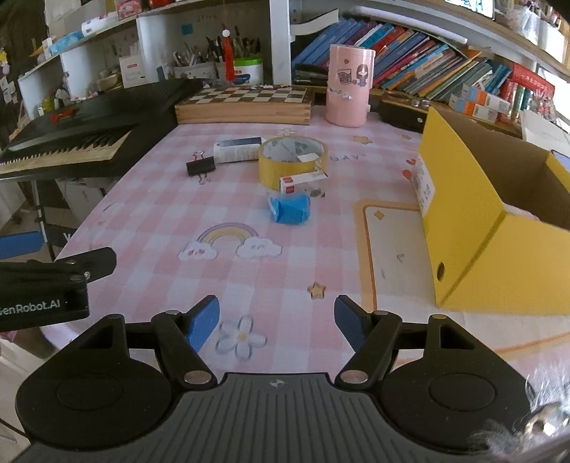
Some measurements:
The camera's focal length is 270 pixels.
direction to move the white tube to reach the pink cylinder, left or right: right
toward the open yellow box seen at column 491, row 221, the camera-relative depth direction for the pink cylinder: closer
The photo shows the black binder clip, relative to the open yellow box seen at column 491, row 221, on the left.
